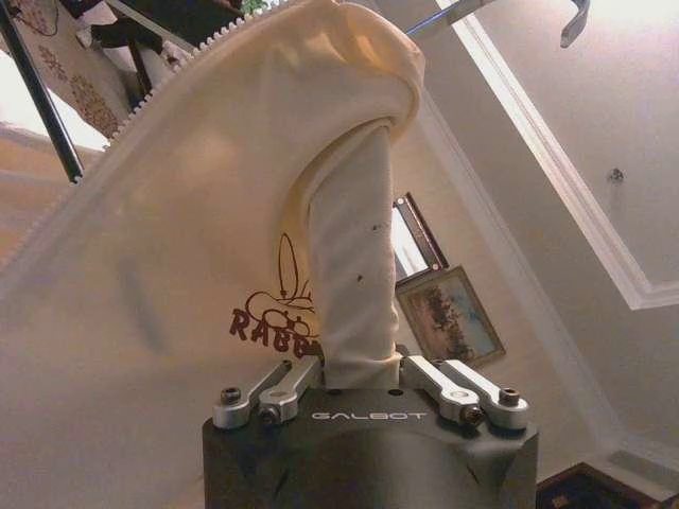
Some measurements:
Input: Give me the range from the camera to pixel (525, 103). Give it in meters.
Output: 2.78 m
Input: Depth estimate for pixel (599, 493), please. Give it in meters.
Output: 2.81 m
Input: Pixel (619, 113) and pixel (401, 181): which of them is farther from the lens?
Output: pixel (401, 181)
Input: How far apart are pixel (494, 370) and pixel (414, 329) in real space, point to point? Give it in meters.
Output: 0.73 m
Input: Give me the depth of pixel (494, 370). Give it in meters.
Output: 3.39 m
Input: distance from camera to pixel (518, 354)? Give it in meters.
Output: 3.44 m
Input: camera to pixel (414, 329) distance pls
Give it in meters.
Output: 3.54 m
